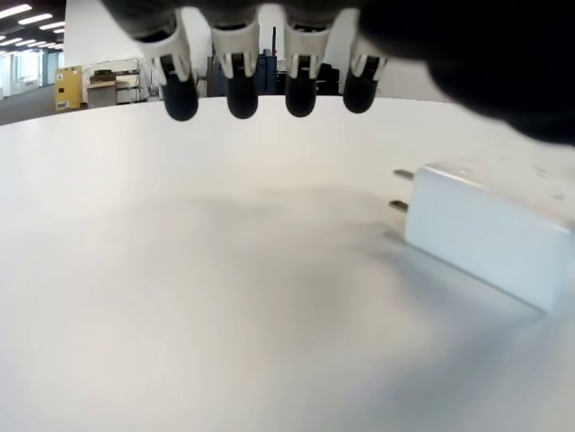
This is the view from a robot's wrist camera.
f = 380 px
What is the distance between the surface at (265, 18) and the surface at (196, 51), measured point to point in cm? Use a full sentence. In the real scene, the surface at (265, 18) and the surface at (196, 51) are separated by 142 cm, point to point.
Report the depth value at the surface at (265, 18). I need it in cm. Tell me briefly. The depth of the surface at (265, 18) is 624 cm.
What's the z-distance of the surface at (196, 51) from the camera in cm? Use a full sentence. Relative to the camera, the surface at (196, 51) sits at a depth of 631 cm.
